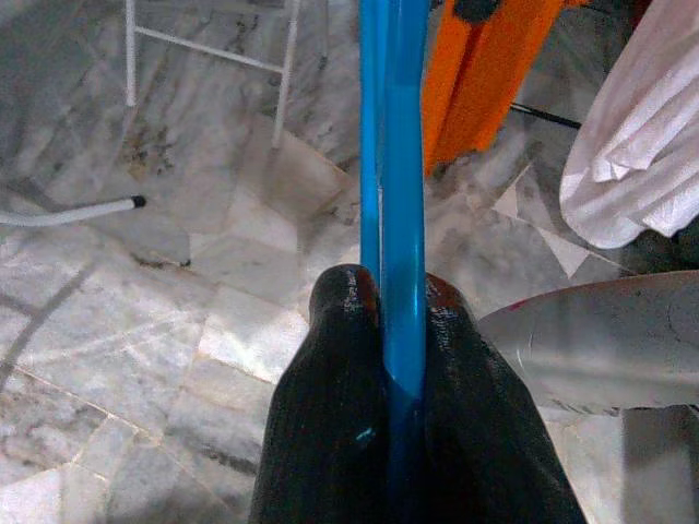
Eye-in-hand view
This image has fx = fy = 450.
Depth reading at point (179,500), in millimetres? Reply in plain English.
717 mm or so.
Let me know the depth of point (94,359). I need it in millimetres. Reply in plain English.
It's roughly 791 mm from the lens.
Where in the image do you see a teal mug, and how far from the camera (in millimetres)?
There isn't a teal mug in this view.
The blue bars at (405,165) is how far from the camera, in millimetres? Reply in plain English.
Approximately 73 mm.
